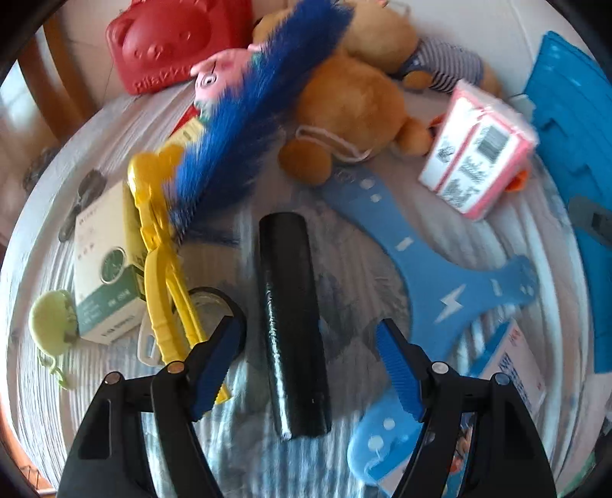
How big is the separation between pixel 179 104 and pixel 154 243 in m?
0.327

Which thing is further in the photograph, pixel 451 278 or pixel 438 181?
pixel 438 181

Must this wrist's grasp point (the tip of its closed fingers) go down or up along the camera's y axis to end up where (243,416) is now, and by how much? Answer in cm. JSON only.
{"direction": "down", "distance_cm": 7.0}

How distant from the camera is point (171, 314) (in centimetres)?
10.2

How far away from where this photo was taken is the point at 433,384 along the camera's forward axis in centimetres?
6.3

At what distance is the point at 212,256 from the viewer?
17.5 centimetres

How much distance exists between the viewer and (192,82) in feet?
1.066

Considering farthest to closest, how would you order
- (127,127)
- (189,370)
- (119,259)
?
(127,127) > (119,259) > (189,370)

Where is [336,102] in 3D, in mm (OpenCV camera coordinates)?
(23, -112, 141)

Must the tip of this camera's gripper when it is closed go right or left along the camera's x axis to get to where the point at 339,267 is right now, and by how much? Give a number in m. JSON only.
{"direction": "right", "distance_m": 0.026}

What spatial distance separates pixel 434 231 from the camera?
18.6 centimetres

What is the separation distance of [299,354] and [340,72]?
0.199 m

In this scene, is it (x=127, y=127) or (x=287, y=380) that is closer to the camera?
(x=287, y=380)

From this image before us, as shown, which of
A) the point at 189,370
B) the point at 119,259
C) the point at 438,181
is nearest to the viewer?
the point at 189,370

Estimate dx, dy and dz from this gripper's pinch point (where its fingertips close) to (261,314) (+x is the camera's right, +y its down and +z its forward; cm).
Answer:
(-2.9, 0.3, 2.7)

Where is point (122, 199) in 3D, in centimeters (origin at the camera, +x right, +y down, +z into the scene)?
(-16.5, -5.4, 16.1)

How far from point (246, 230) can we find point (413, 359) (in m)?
0.153

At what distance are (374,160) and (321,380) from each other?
8.05 inches

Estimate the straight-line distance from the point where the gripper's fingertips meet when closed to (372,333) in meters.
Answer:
0.055

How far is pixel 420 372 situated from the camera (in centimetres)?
6.8

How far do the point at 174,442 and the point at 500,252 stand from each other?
272mm

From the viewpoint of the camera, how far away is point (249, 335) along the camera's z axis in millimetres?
152

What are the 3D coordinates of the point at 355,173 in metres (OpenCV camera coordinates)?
(0.046, -0.077, 0.197)

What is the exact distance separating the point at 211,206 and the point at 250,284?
0.062 metres

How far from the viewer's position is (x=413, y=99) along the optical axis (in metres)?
0.294

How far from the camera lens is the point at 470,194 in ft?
0.554

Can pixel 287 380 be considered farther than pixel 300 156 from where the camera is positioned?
No
